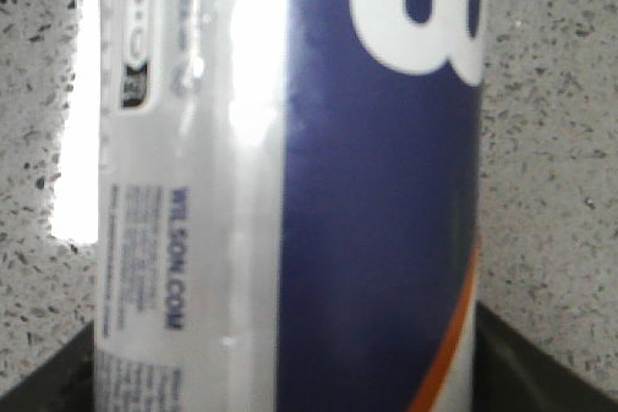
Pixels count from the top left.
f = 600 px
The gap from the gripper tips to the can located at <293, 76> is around 2.4 inches.
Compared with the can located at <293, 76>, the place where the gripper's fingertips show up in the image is lower.
